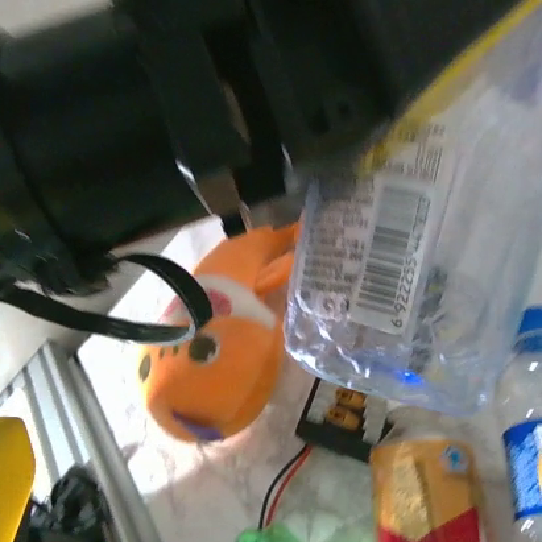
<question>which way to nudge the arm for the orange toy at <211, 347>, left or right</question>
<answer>left</answer>
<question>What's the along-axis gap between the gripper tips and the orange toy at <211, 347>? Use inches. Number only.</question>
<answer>8.9</answer>
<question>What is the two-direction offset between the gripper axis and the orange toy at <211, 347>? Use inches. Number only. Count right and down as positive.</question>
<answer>(-2.1, 5.5)</answer>
